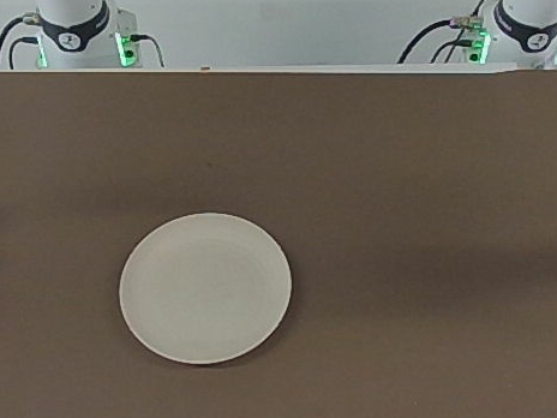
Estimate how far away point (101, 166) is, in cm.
112.4
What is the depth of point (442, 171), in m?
1.13
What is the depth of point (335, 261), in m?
1.03
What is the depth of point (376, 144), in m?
1.16
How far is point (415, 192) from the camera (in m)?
1.10
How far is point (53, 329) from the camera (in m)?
0.96
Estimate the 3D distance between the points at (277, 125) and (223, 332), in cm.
37.2
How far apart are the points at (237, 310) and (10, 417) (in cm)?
30.4
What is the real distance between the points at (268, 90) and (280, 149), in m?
0.13
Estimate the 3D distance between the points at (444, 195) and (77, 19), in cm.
68.7
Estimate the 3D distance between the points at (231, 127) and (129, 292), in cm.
33.5
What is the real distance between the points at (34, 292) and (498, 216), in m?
0.66
